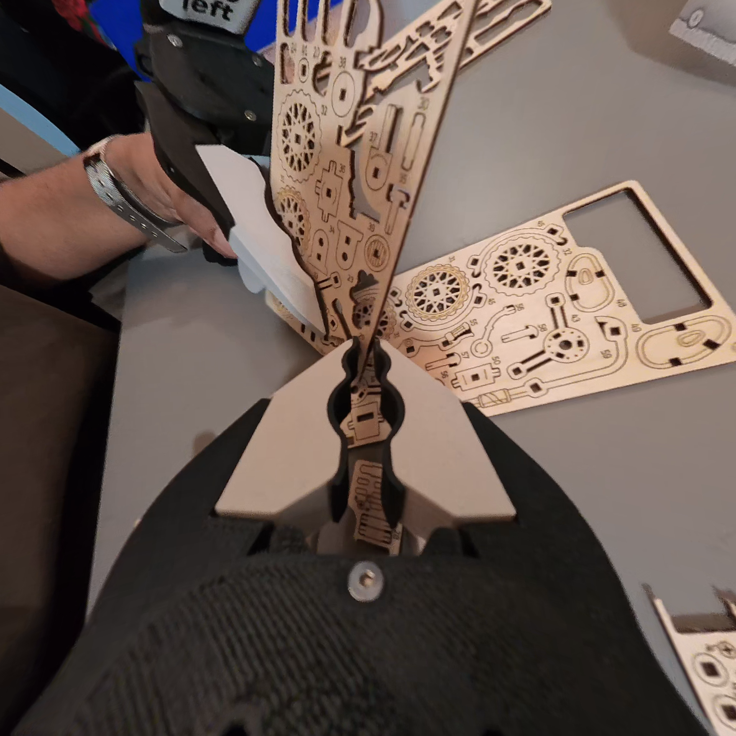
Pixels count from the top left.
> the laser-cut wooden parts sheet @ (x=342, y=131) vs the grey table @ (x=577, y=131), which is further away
grey table
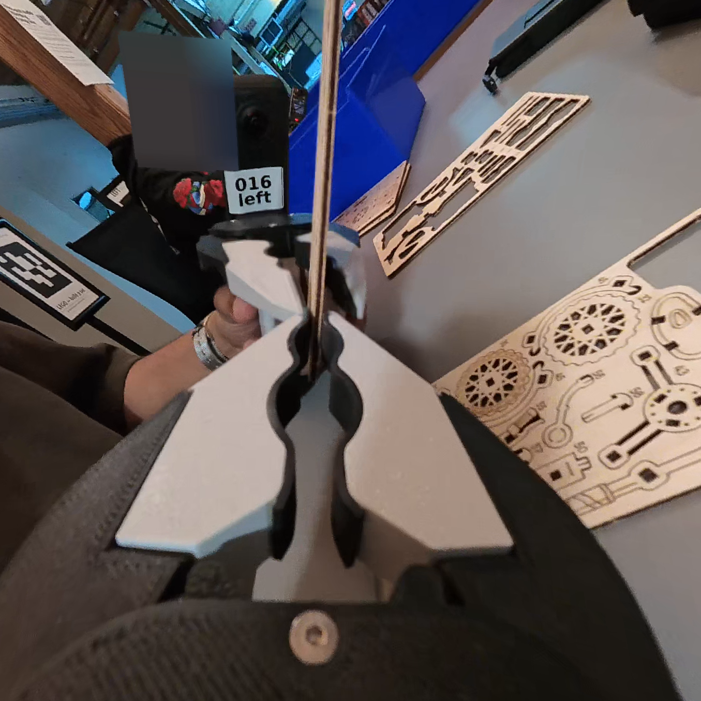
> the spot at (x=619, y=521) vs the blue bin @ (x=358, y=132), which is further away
blue bin @ (x=358, y=132)
